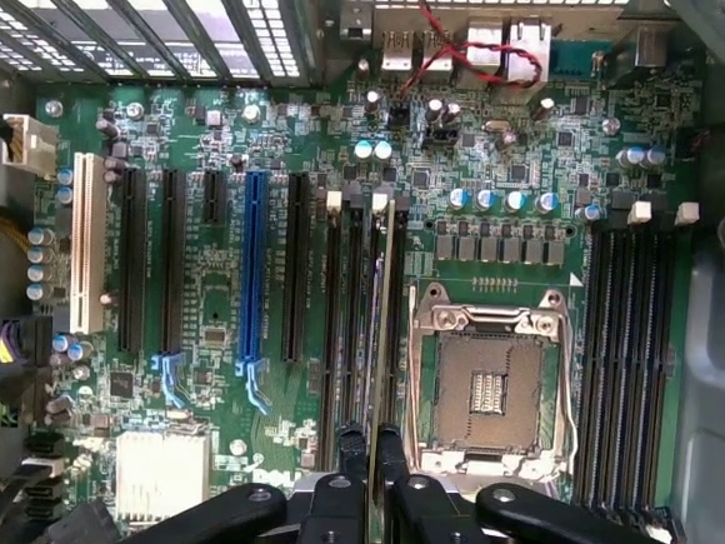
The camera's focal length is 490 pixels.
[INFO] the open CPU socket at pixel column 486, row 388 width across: 7.6 cm.
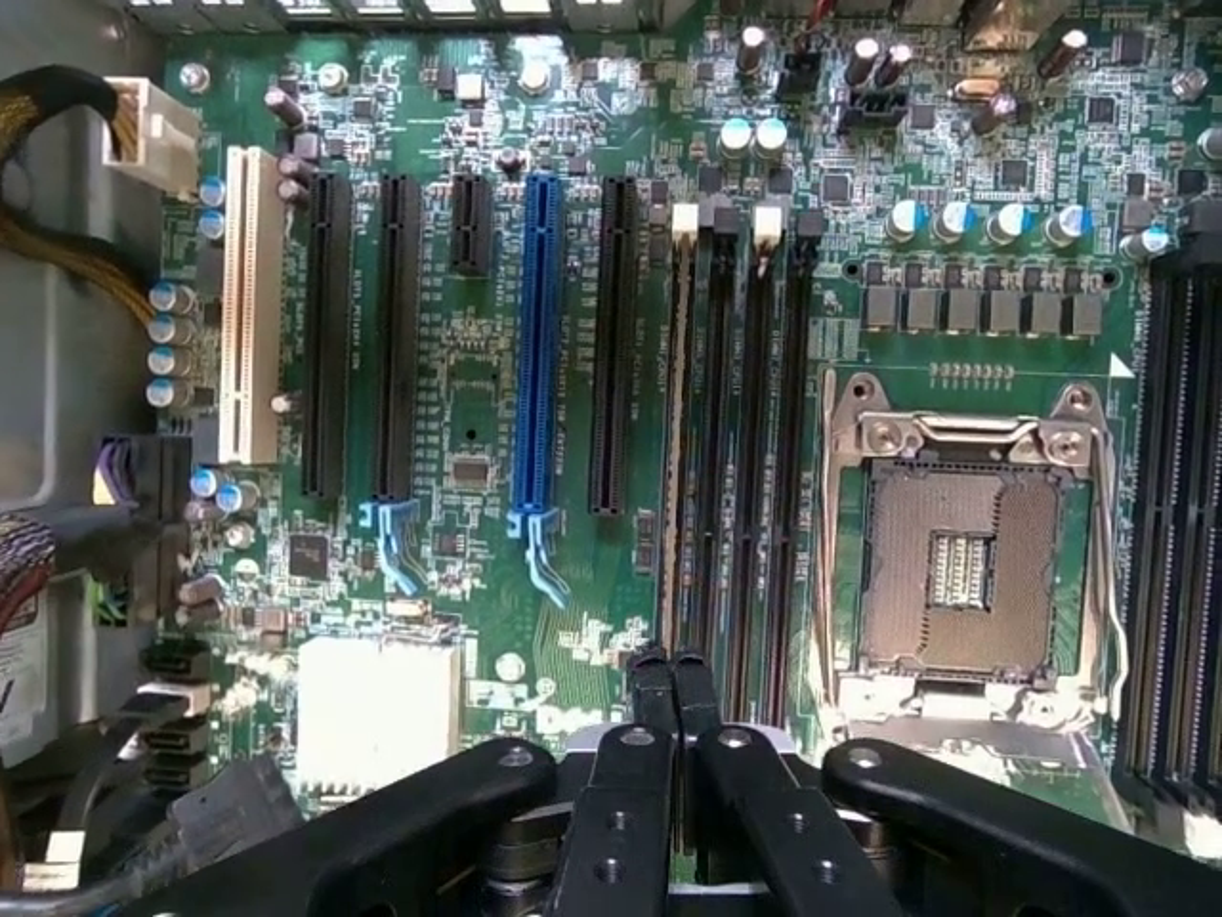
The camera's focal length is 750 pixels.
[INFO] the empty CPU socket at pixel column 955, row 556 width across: 4.8 cm.
